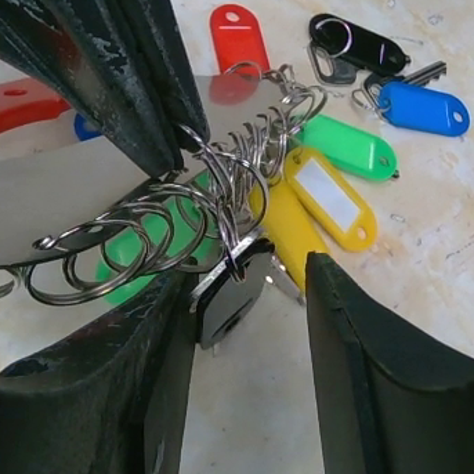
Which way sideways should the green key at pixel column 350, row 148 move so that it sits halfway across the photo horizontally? Left
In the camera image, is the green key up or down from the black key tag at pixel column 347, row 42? Down
